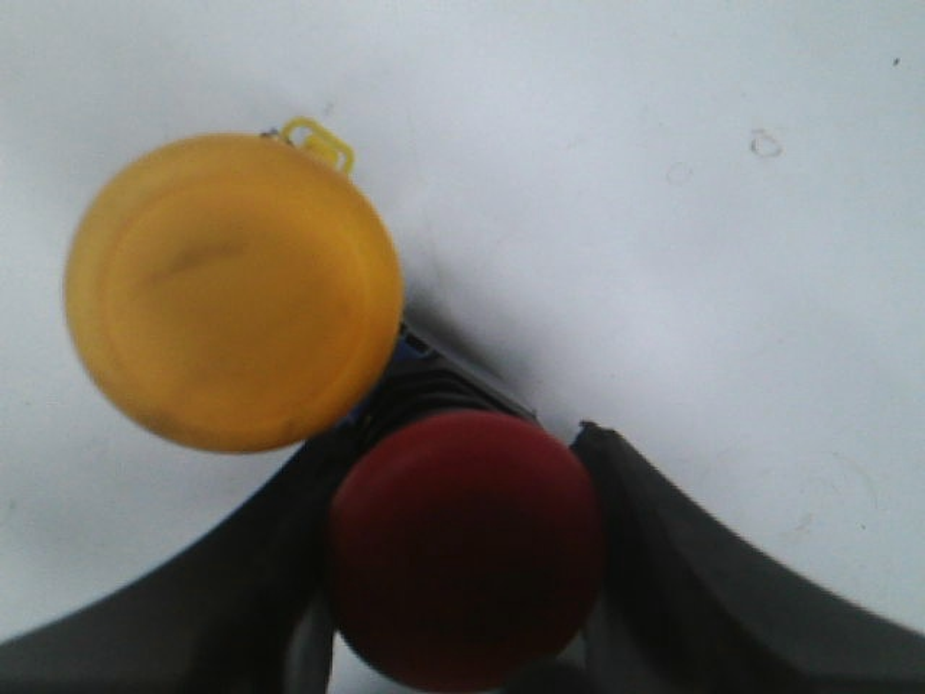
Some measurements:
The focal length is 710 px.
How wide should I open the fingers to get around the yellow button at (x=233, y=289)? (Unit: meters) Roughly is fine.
0.04 metres

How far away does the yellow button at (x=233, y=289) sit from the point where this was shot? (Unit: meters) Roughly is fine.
0.08 metres

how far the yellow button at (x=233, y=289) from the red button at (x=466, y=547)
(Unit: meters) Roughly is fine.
0.04 metres

